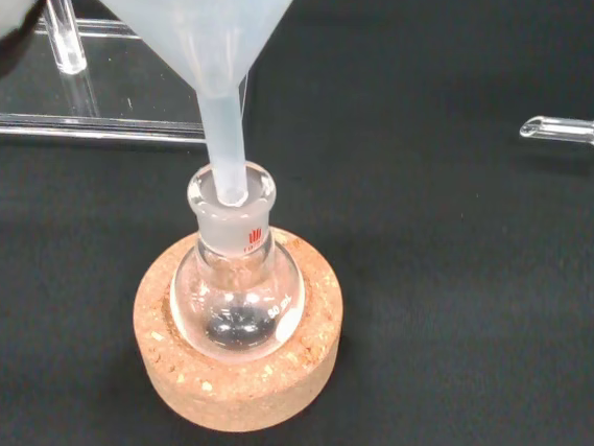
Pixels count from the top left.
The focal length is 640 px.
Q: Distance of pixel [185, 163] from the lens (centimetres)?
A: 33.0 centimetres
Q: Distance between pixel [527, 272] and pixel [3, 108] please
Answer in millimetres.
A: 282 millimetres
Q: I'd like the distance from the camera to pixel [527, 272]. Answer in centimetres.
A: 29.1 centimetres
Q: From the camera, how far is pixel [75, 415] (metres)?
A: 0.241 metres
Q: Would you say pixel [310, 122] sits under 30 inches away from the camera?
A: yep
